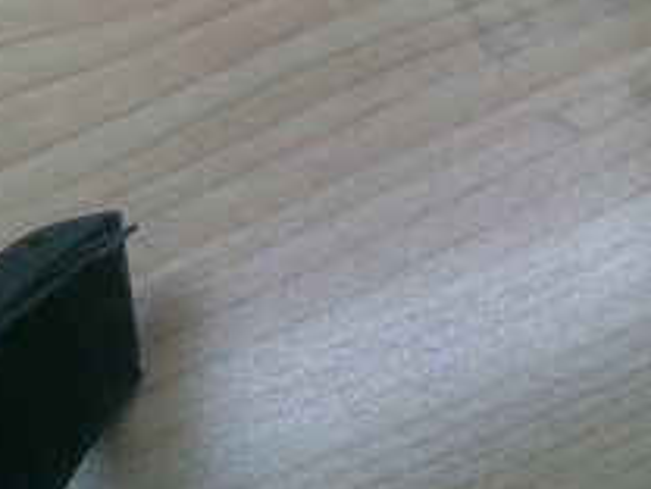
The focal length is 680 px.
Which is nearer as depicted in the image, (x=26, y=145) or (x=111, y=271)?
(x=111, y=271)

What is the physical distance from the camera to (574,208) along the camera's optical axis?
0.110m

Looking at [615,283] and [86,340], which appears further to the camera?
[615,283]

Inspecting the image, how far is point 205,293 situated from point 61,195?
0.031 meters

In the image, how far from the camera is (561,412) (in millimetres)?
100

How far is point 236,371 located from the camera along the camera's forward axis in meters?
0.107

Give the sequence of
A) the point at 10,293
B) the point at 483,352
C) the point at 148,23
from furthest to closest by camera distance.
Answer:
the point at 148,23 → the point at 483,352 → the point at 10,293

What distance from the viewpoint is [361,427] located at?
0.102 m

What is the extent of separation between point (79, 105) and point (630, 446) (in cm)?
10.8

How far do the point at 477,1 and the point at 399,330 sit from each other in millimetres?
65

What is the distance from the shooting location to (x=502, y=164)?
0.114m

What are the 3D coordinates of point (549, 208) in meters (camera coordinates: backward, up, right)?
(-0.110, 0.006, 0.037)

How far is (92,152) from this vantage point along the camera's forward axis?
12.2 cm

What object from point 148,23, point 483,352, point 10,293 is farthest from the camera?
point 148,23

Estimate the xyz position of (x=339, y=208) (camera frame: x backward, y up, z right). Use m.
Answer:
(-0.114, 0.006, 0.003)

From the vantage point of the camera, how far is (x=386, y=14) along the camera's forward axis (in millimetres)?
126

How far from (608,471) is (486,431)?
1.8cm

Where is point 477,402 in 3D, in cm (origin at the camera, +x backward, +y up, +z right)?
(-10.2, -2.4, 2.3)

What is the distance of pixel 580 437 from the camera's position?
9.8cm

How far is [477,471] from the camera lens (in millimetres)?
98

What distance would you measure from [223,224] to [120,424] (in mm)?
34

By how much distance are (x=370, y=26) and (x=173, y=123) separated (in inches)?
1.59
